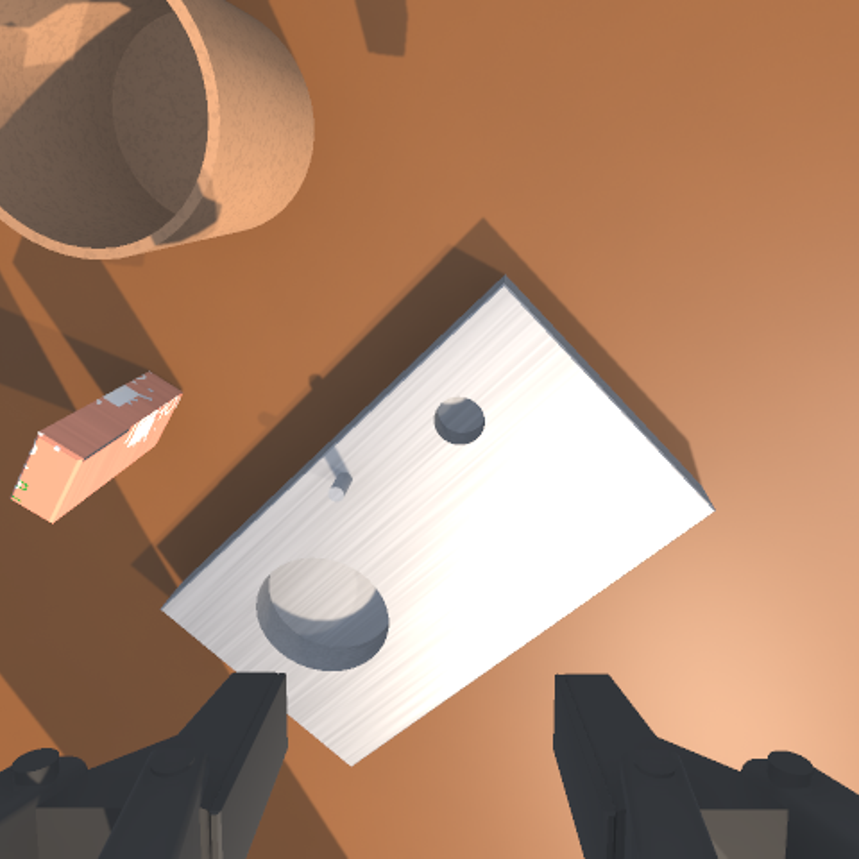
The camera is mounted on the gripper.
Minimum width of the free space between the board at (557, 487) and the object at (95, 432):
0.04 m
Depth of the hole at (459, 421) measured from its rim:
0.01 m
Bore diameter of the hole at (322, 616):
0.04 m
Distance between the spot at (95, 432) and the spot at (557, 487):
0.12 m
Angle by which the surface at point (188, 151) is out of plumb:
90°
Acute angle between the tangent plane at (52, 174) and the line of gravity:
0°
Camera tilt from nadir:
22°
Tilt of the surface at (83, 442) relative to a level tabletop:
90°
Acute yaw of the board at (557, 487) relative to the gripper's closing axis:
45°
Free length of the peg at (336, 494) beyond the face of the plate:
0.01 m
